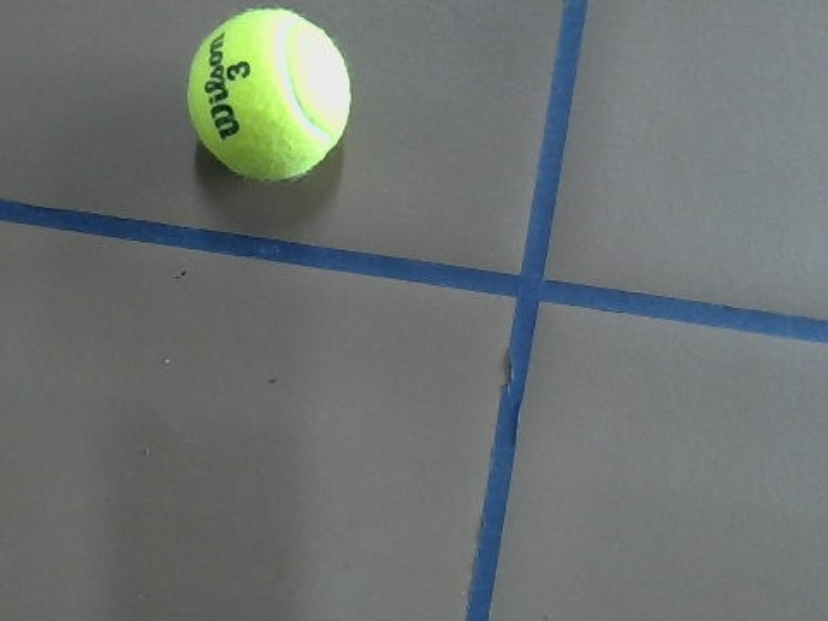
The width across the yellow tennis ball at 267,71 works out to 7 centimeters.
